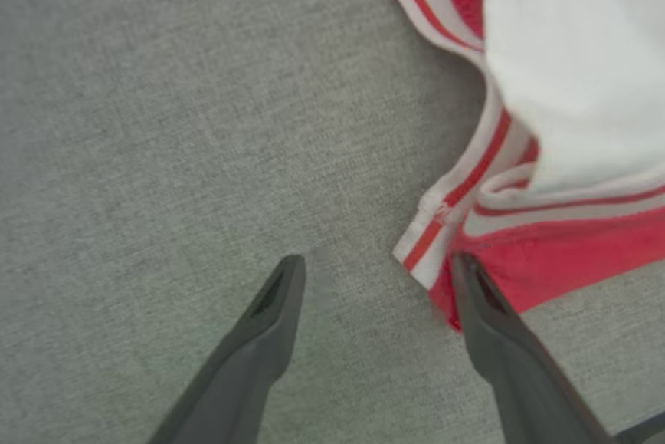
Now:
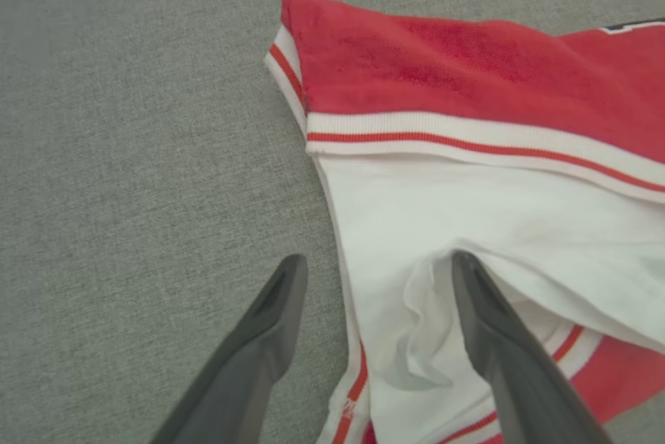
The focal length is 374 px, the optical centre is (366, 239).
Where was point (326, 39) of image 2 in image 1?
out of view
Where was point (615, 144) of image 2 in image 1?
out of view
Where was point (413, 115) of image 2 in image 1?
out of view
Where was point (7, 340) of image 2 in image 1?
[23, 205]
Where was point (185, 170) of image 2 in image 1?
out of view
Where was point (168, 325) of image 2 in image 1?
[222, 175]
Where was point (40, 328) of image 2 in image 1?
[61, 187]
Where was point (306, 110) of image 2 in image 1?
out of view
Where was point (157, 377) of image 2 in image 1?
[219, 236]
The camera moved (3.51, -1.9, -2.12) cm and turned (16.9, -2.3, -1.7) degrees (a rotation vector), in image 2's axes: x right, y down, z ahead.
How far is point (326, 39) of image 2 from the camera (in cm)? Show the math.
Match in image 1: out of view, so can't triangulate
Depth ≈ 14.3 cm
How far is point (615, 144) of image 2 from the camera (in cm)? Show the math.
Match in image 1: out of view, so can't triangulate
Depth ≈ 13.8 cm
